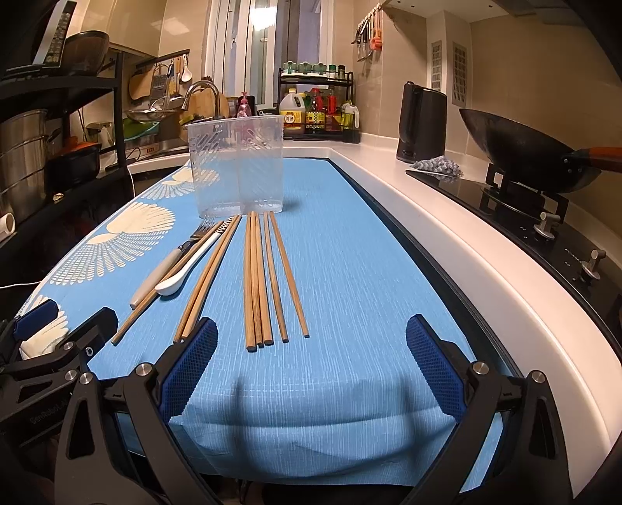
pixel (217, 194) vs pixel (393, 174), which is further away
pixel (393, 174)

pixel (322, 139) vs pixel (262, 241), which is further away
pixel (322, 139)

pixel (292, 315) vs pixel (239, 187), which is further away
pixel (239, 187)

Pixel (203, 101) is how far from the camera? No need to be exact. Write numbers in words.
forty inches

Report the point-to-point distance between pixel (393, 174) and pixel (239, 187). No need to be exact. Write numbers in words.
twelve inches

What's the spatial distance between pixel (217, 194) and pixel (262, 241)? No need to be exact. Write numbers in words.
five inches

